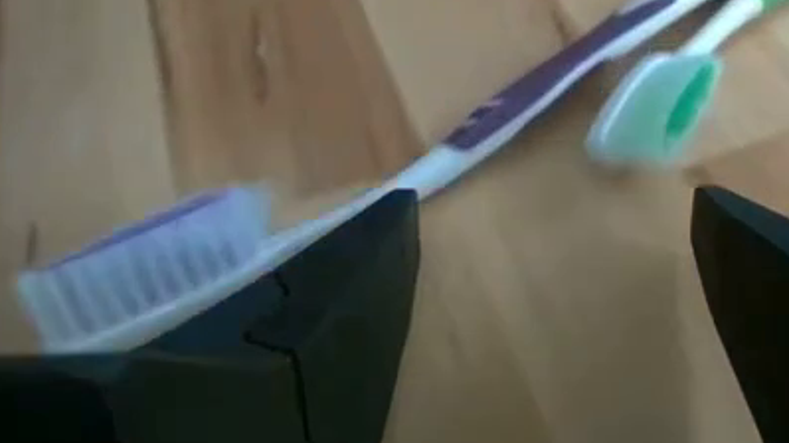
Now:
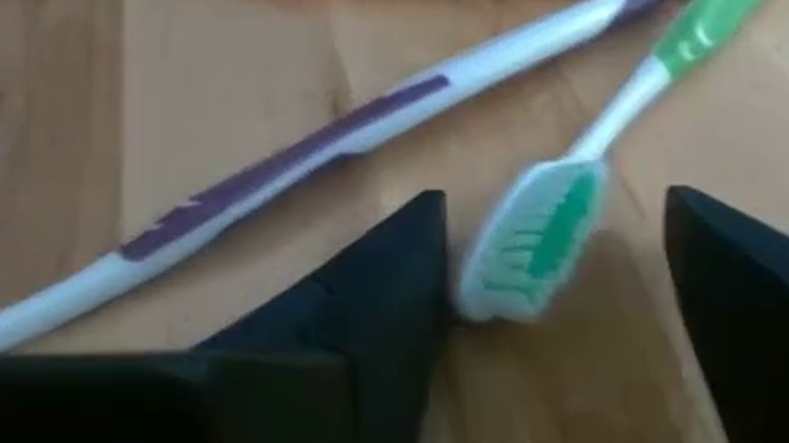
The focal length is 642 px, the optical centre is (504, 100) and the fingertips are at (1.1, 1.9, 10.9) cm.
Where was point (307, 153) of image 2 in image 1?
[578, 59]
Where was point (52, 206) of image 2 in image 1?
[342, 109]
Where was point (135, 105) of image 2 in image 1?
[383, 26]
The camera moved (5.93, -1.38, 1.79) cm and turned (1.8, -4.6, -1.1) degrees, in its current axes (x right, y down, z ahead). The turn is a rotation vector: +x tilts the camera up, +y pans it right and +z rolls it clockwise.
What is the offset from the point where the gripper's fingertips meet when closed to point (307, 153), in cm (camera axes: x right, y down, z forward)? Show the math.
Match in image 1: (578, 59)
Lens distortion: small
Corrected for the turn = (578, 59) rotated by (-1.8, 4.6, 1.1) degrees = (631, 81)
Parallax in x = 631 - 307 = 324 px
Pixels from centre = 631 - 504 = 127 px
Depth = (focal length · move right - pixels from centre · move ahead) / parallax = (642 · 5.93 - 127 · 1.79) / 324 = (3807.06 - 227.33) / 324 = 3579.73 / 324 = 11.0 cm
Right of the camera = (x - centre x) · depth / focal length = (307 - 504) · 11.0 / 642 = -3.4 cm
Down from the camera = (y - centre y) · depth / focal length = (153 - 100) · 11.0 / 642 = 0.9 cm
Offset = (right, down, depth) - fingertips = (-3.4, 0.9, 11.0) - (1.1, 1.9, 10.9) = (-4.5, -1.0, 0.1) cm
Between the fingers? maybe
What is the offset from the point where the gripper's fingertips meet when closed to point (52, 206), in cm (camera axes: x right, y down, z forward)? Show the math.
Match in image 1: (342, 109)
Lens distortion: small
Corrected for the turn = (342, 109) rotated by (-1.8, 4.6, 1.1) degrees = (395, 126)
Parallax in x = 395 - 52 = 343 px
Pixels from centre = 395 - 504 = -109 px
Depth = (focal length · move right - pixels from centre · move ahead) / parallax = (642 · 5.93 - (-109) · 1.79) / 343 = (3807.06 - (-195.11)) / 343 = 4002.17 / 343 = 11.7 cm
Right of the camera ≈ -8.4 cm
Down from the camera ≈ 2.0 cm
Offset = (right, down, depth) - fingertips = (-8.4, 2.0, 11.7) - (1.1, 1.9, 10.9) = (-9.5, 0.1, 0.8) cm
Between the fingers? no
